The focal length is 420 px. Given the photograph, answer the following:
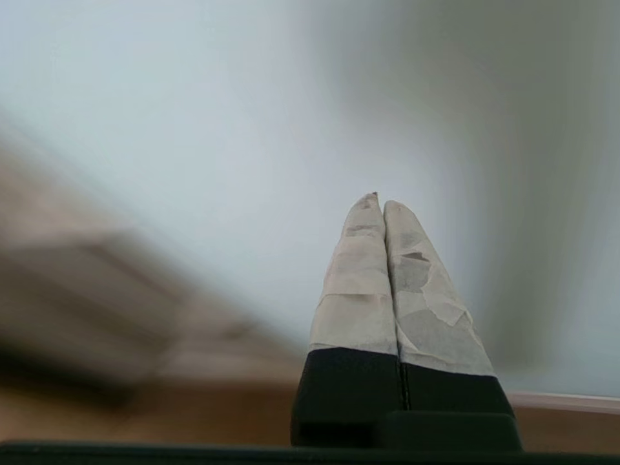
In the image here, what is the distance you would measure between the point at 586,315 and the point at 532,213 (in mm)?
191

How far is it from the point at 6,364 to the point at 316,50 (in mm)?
924

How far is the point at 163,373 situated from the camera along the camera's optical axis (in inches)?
40.05

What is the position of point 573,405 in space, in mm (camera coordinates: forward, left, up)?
(742, -496, -328)

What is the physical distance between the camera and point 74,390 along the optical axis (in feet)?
3.212

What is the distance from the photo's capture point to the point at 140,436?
103.0cm

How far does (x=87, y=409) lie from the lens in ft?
3.208

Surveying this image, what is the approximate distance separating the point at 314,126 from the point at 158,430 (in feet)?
3.173

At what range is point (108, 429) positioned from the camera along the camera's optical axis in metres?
1.016

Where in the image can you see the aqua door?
[185, 129]

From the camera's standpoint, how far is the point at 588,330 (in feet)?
1.541

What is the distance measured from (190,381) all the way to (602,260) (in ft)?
3.039

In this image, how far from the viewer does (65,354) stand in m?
0.864

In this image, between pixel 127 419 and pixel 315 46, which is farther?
pixel 127 419

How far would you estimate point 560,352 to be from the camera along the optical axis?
0.531 m

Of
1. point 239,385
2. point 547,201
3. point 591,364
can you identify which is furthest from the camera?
point 239,385

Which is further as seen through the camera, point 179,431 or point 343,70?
point 179,431

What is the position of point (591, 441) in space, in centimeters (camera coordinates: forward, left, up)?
(73.7, -53.1, -39.5)
